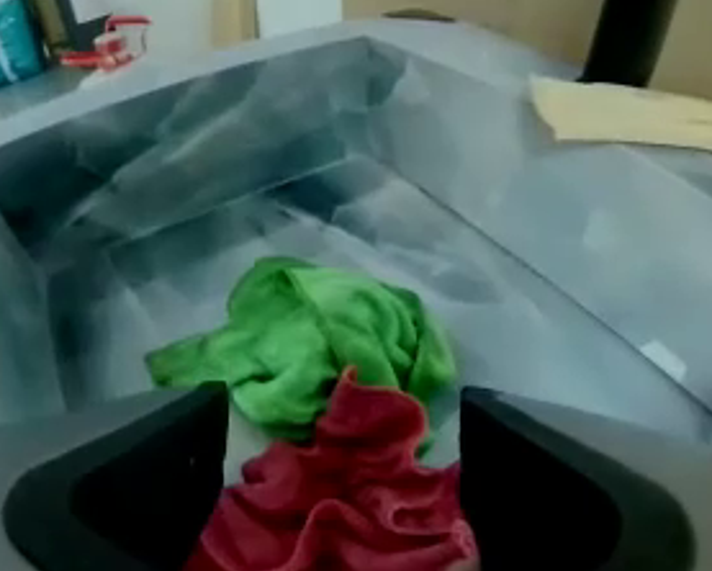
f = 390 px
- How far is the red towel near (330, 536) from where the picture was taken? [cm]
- 16.3 centimeters.
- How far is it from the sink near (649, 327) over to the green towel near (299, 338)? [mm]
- 242 millimeters.
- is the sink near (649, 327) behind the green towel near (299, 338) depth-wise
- Yes.
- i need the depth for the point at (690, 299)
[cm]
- 20.9 centimeters.
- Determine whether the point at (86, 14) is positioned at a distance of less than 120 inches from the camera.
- Yes.
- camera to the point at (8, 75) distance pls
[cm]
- 142.1 centimeters.
